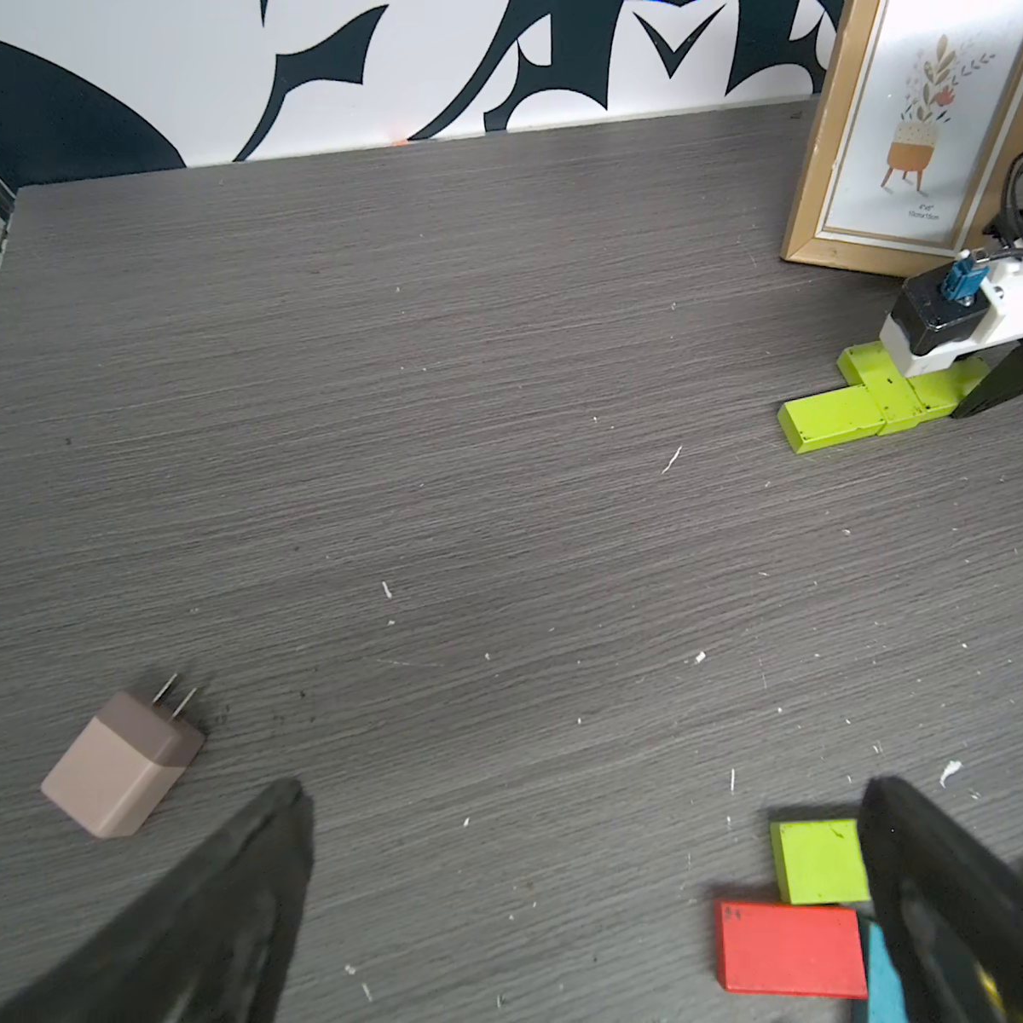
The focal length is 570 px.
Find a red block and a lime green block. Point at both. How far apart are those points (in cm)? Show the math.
Red block: at (791, 950), depth: about 24.1 cm
Lime green block: at (819, 868), depth: about 25.4 cm
Offset in the image plane: about 3.0 cm
Depth offset = 25.4 - 24.1 = 1.3 cm
Distance = sqrt(offset in the image plane^2 + depth offset^2) = sqrt(3.0^2 + 1.3^2) = 3.3 cm
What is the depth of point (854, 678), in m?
0.30
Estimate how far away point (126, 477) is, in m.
0.34
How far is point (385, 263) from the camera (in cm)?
43.2
